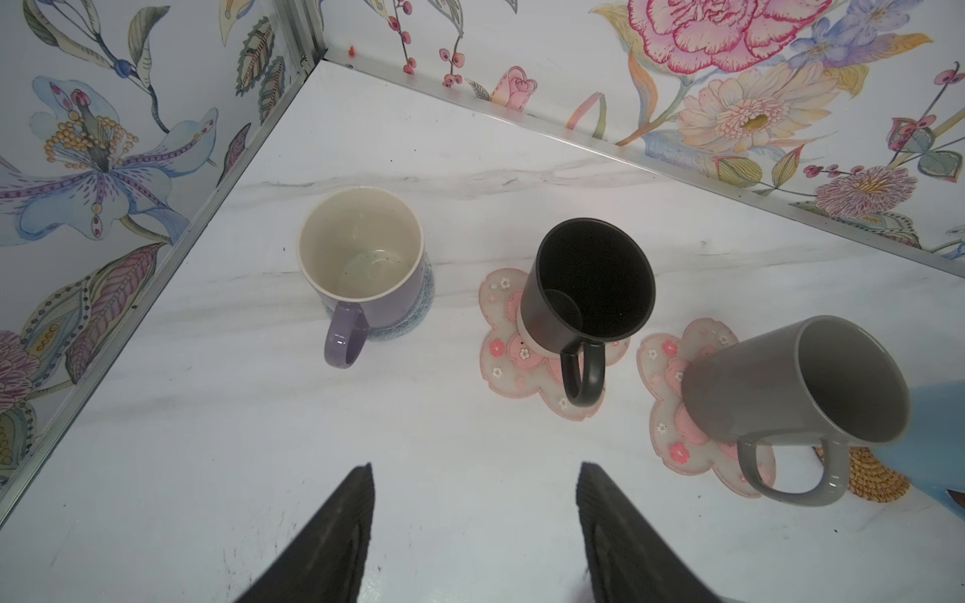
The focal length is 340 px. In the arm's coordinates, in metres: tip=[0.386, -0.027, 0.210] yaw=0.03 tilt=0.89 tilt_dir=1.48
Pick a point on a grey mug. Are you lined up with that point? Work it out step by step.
Grey mug: at (785, 380)
Going straight down, the gripper lands at: (444, 464)
Offset right in the picture ≈ 0.220 m
Offset up in the picture ≈ 0.047 m
Picture right, in the arm's axes = (cos(yaw), sin(yaw)) = (cos(0.03), sin(0.03)) = (1.000, 0.030)
Picture up, in the arm's axes = (-sin(yaw), cos(yaw)) = (-0.030, 1.000)
Move = offset right * picture right + offset up * picture up = 0.220 * (1.000, 0.030) + 0.047 * (-0.030, 1.000) = (0.219, 0.054) m
Goal = tip + move = (0.386, -0.027) + (0.219, 0.054) = (0.605, 0.027) m
Distance to move = sqrt(0.219^2 + 0.054^2) = 0.226 m
Lined up (within 0.02 m)? 0.226 >= 0.02, so no
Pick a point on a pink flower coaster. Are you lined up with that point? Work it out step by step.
Pink flower coaster: at (520, 373)
Going straight down, the gripper lands at: (444, 464)
Offset right in the picture ≈ 0.067 m
Offset up in the picture ≈ 0.069 m
Picture right, in the arm's axes = (cos(yaw), sin(yaw)) = (cos(0.03), sin(0.03)) = (1.000, 0.030)
Picture up, in the arm's axes = (-sin(yaw), cos(yaw)) = (-0.030, 1.000)
Move = offset right * picture right + offset up * picture up = 0.067 * (1.000, 0.030) + 0.069 * (-0.030, 1.000) = (0.065, 0.071) m
Goal = tip + move = (0.386, -0.027) + (0.065, 0.071) = (0.451, 0.044) m
Distance to move = sqrt(0.065^2 + 0.071^2) = 0.096 m
Lined up (within 0.02 m)? 0.096 >= 0.02, so no
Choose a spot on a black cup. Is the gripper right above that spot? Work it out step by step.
Black cup: at (591, 287)
Going straight down, the gripper lands at: (444, 464)
Offset right in the picture ≈ 0.123 m
Offset up in the picture ≈ 0.131 m
Picture right, in the arm's axes = (cos(yaw), sin(yaw)) = (cos(0.03), sin(0.03)) = (1.000, 0.030)
Picture up, in the arm's axes = (-sin(yaw), cos(yaw)) = (-0.030, 1.000)
Move = offset right * picture right + offset up * picture up = 0.123 * (1.000, 0.030) + 0.131 * (-0.030, 1.000) = (0.119, 0.135) m
Goal = tip + move = (0.386, -0.027) + (0.119, 0.135) = (0.505, 0.108) m
Distance to move = sqrt(0.119^2 + 0.135^2) = 0.180 m
Lined up (within 0.02 m)? 0.180 >= 0.02, so no
